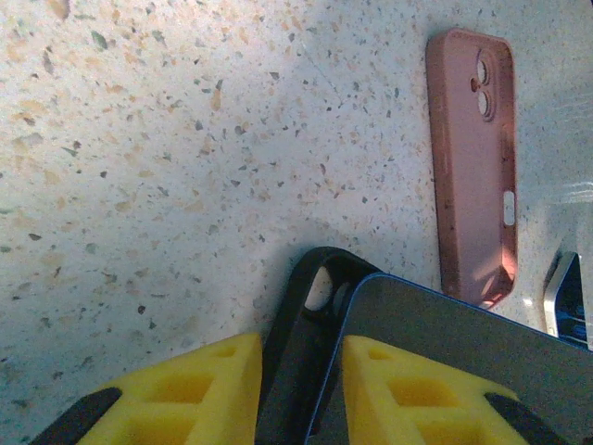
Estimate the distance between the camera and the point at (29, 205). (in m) The scene depth at the point at (29, 205) is 0.077 m.
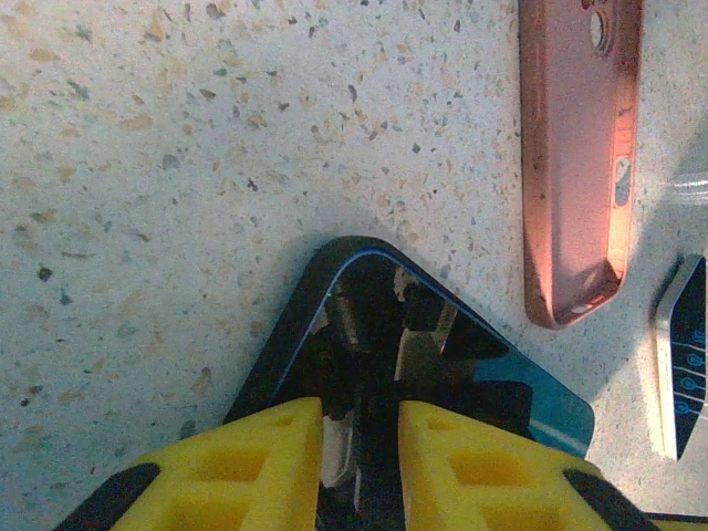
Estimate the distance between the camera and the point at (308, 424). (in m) The scene depth at the point at (308, 424) is 0.077 m.
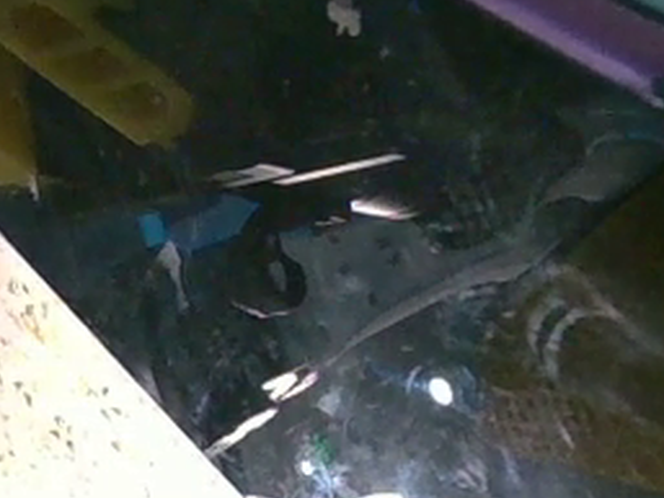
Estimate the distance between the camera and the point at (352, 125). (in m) The scene depth at the point at (352, 125) is 0.092 m.
